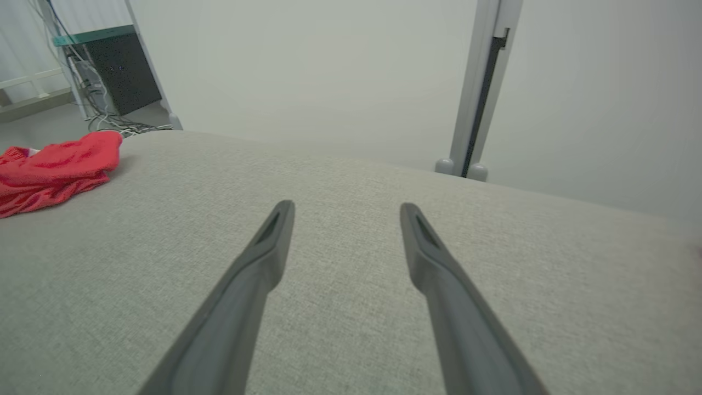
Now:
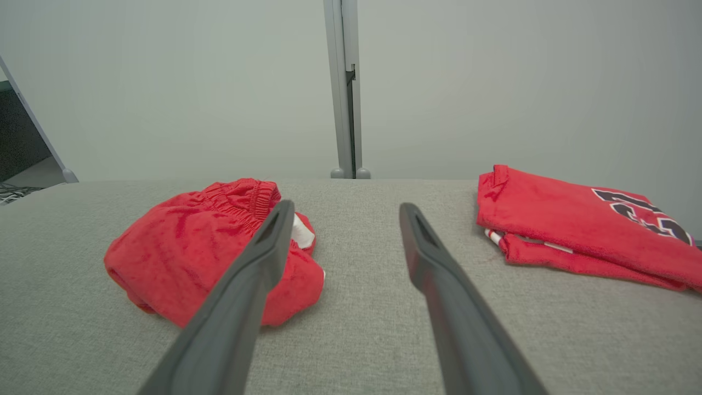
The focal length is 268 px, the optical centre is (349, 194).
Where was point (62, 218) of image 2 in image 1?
[159, 170]
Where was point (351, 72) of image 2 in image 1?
[501, 39]
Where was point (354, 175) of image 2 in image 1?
[465, 170]
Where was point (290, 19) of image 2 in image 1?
out of view
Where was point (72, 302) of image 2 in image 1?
[151, 291]
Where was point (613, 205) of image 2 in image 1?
out of view
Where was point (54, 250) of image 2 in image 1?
[144, 210]
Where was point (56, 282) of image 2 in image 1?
[138, 255]
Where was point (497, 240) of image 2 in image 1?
out of view
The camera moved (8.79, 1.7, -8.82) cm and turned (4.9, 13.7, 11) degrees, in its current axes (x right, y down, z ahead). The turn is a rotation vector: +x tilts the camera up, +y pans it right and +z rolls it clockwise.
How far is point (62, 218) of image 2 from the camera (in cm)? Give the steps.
In image 1: (159, 170)
Lens distortion: too large to triangulate
Depth ≈ 37.6 cm
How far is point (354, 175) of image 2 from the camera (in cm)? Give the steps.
In image 1: (465, 170)
Lens distortion: small
Without the rotation = (465, 170) rotated by (-4.9, -13.7, -11) degrees = (391, 180)
Disparity in x = 391 - 354 = 37 px
Pixels from centre = 391 - 349 = 42 px
Depth = (focal length * move right - pixels from centre * move ahead) / disparity = (268 * 8.79 - 42 * (-8.82)) / 37 = (2355.72 - (-370.44)) / 37 = 2726.16 / 37 = 73.7 cm
